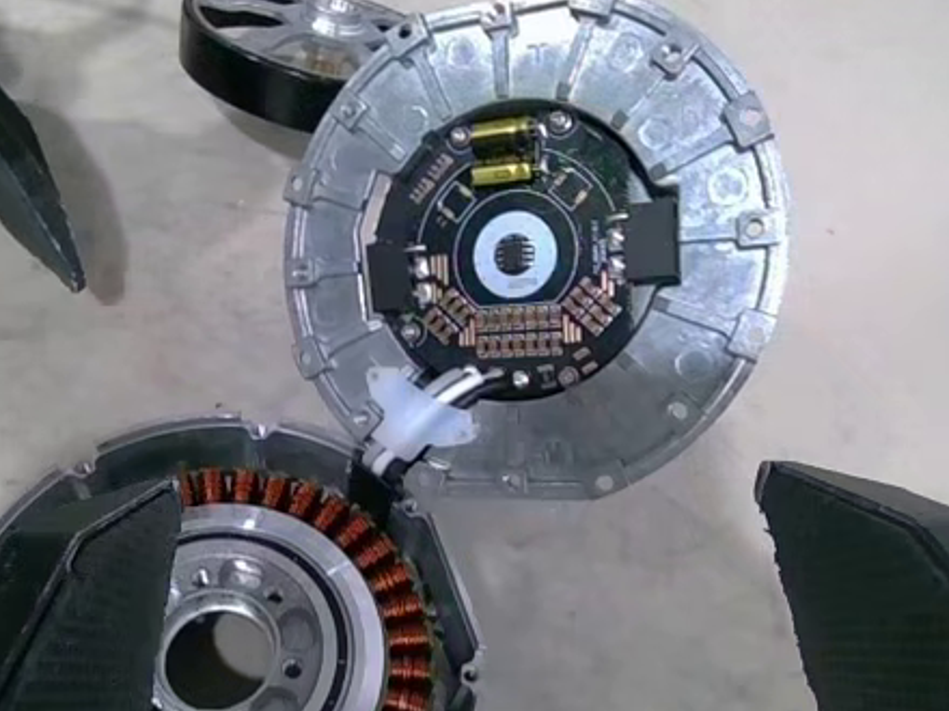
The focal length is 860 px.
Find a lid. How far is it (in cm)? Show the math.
Position in the image: (538, 244)
Opposite edges: (287, 238), (786, 238)
Apparent span = 786 - 287 = 499 px
Physical span ≈ 9.1 cm
Distance = focal length · physical span / apparent span = 860 · 9.1 / 499 = 15.7 cm
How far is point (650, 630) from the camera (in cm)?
18.6
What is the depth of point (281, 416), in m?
0.202
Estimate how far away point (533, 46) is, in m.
0.150
